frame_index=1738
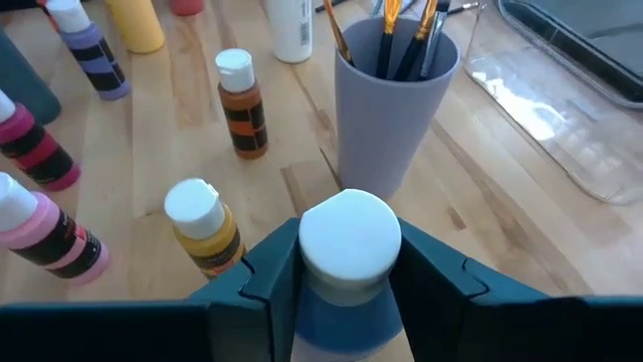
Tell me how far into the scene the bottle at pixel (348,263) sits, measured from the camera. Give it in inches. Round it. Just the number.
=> 3
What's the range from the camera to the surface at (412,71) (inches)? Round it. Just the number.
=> 9
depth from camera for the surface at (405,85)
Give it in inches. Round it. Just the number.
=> 7
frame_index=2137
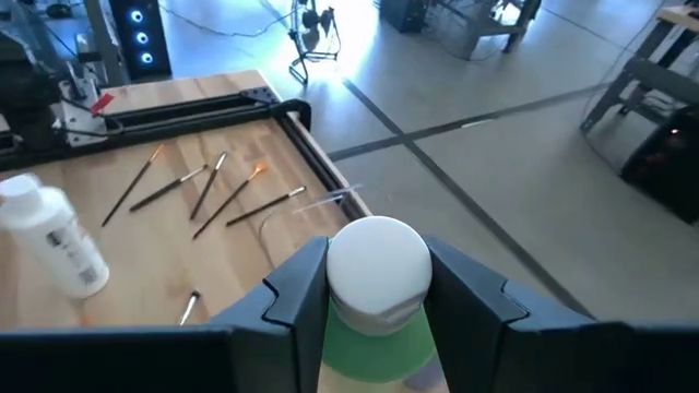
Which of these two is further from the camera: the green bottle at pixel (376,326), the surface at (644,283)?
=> surface at (644,283)
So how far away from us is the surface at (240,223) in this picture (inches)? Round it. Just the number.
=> 20
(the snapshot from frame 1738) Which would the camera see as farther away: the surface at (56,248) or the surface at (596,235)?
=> surface at (596,235)
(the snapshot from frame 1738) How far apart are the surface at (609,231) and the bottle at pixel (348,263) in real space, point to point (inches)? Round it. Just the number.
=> 12
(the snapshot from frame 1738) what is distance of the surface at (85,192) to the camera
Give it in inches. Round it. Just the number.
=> 11
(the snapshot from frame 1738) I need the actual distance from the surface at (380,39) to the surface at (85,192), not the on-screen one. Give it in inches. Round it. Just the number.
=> 11
